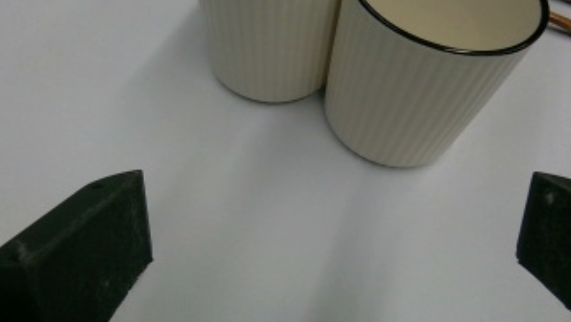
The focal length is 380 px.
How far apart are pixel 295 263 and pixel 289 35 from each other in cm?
11.6

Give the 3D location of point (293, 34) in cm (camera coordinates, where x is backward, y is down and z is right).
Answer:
(-19.2, -6.5, 0.4)

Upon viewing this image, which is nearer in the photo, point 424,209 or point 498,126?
point 424,209

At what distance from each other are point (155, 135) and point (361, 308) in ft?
0.497

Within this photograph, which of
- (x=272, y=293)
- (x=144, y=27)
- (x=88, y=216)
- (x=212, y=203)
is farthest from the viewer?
(x=144, y=27)

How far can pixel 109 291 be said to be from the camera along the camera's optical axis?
0.241 ft

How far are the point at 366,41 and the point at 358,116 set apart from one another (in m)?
0.047

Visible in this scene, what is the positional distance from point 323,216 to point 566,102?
20.0 cm

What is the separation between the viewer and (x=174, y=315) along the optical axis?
0.591ft

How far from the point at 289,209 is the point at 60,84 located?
0.169 meters

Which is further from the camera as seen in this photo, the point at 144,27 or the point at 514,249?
the point at 144,27

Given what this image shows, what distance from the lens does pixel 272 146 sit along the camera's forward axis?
229 millimetres

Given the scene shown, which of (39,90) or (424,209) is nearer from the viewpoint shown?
(424,209)

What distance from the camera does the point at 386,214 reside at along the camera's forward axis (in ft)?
0.689

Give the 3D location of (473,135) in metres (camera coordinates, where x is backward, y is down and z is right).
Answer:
(-0.240, -0.016, 0.122)

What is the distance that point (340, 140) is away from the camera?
0.765ft

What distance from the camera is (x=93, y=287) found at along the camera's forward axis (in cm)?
6.9

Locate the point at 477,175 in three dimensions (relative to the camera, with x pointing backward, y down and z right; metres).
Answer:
(-0.226, 0.009, 0.116)

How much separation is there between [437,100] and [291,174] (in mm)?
90

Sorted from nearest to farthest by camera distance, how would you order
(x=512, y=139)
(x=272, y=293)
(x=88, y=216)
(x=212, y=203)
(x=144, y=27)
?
(x=88, y=216) < (x=272, y=293) < (x=212, y=203) < (x=512, y=139) < (x=144, y=27)

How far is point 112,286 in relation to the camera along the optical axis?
0.245 ft

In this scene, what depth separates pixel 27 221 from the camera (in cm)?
20.1

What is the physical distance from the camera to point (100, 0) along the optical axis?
290 mm
